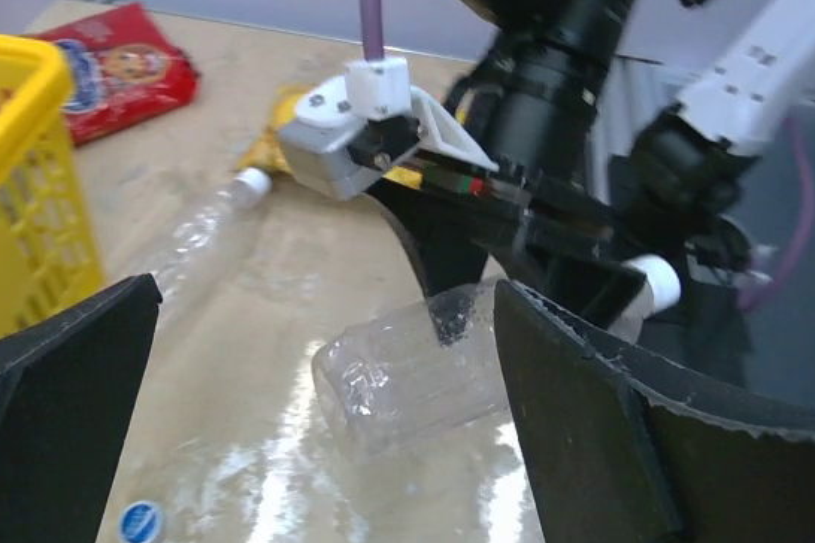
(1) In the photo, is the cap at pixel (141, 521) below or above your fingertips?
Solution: below
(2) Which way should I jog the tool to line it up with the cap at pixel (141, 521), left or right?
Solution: left
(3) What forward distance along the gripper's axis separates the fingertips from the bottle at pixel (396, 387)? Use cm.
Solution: around 2.8 cm
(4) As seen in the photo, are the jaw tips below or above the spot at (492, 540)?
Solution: above
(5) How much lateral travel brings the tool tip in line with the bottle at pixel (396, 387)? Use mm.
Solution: 27 mm right
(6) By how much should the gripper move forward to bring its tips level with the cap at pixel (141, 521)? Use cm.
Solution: around 1.5 cm
